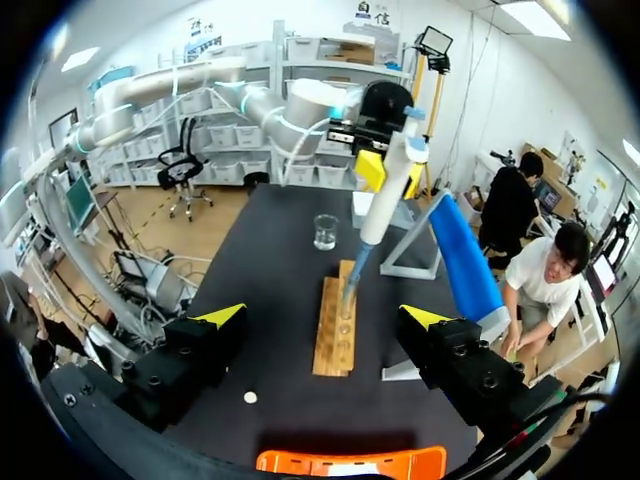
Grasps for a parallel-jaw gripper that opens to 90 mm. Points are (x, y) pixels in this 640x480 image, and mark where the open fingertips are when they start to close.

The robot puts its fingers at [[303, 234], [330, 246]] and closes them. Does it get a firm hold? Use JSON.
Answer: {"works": false, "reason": "slips"}

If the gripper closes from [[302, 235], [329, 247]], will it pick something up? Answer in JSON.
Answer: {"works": false, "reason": "misses"}

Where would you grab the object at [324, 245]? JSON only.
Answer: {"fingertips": [[310, 229], [340, 231]]}

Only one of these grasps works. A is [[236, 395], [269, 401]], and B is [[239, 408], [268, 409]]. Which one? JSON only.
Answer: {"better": "A", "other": "slips"}

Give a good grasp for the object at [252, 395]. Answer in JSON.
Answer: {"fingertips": [[250, 408], [255, 388]]}

